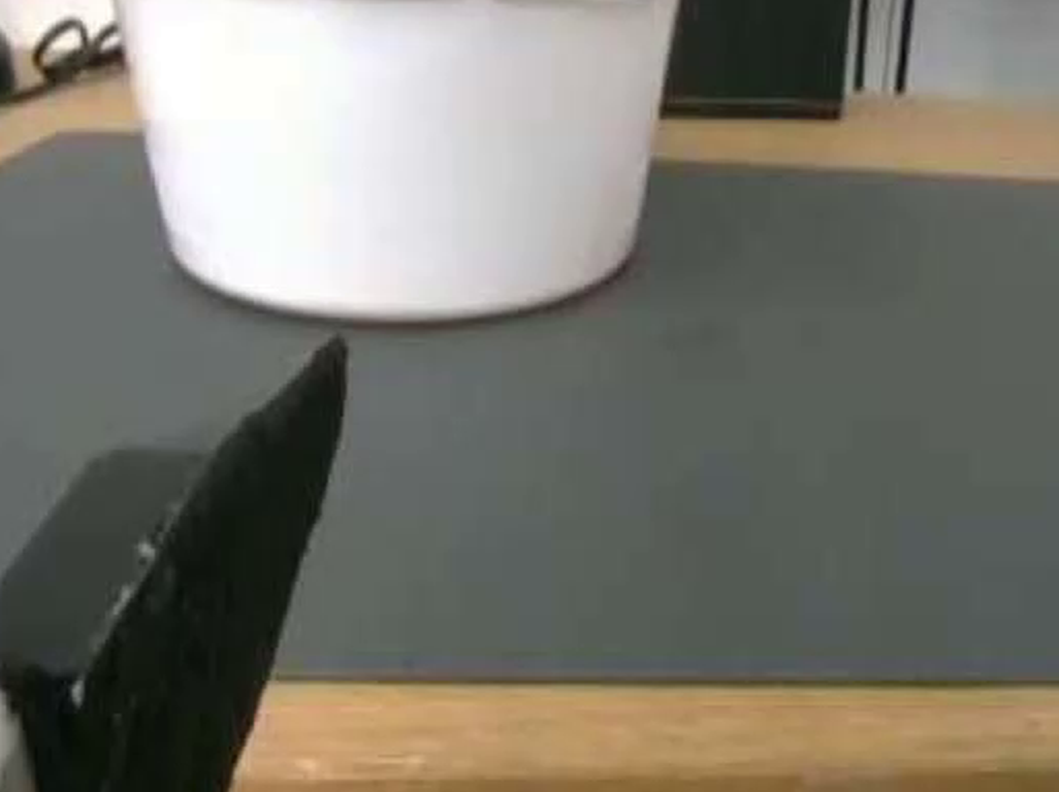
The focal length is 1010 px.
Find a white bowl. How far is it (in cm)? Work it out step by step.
Pixel: (405, 139)
Opposite edges: (146, 127), (652, 129)
Apparent size = √((652 - 146)² + (129 - 127)²) = 506 px
Real size ≈ 18.4 cm
Distance = focal length · real size / apparent size = 1010 · 18.4 / 506 = 36.7 cm
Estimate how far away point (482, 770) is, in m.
0.201
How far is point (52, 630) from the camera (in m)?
0.082
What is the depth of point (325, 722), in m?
0.208
